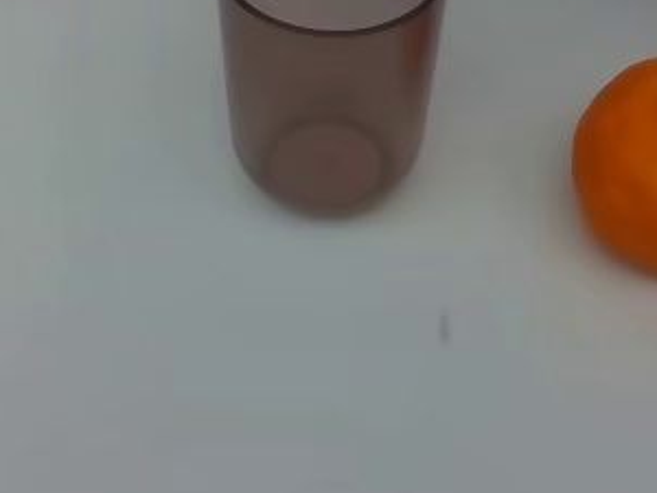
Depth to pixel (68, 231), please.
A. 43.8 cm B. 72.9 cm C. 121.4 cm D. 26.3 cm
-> A
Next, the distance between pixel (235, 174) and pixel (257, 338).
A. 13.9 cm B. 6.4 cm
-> B
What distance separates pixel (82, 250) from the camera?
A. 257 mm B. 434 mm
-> B
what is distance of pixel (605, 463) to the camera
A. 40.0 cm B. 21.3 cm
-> A
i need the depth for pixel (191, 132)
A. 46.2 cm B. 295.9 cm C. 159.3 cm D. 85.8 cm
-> A
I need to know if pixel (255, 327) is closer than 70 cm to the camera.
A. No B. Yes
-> B
